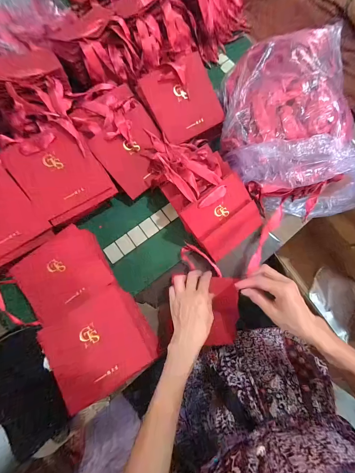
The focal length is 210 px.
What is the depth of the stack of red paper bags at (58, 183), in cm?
41.5
